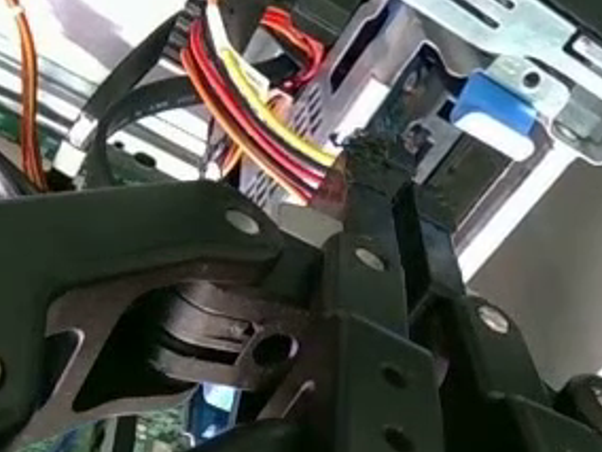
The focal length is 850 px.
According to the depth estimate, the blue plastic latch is 16 cm from the camera.
